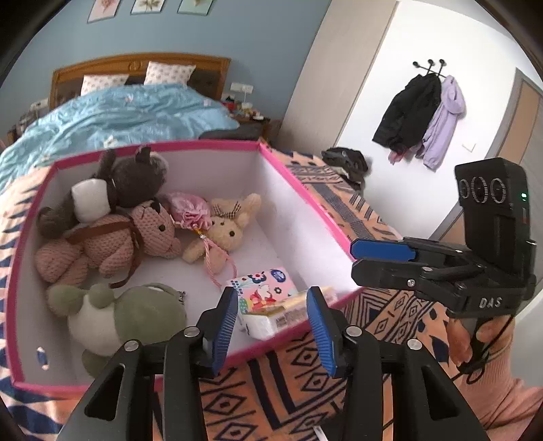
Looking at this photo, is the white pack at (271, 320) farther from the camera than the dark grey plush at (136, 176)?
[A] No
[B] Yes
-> A
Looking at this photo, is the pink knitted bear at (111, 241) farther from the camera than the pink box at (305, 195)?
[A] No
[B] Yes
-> A
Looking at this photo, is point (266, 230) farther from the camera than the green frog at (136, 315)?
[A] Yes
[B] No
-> A
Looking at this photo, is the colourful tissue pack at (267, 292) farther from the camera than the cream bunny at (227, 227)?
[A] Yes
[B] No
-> B
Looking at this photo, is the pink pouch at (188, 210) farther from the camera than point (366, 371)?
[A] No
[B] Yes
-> B
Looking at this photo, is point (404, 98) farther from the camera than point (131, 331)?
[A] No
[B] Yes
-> B
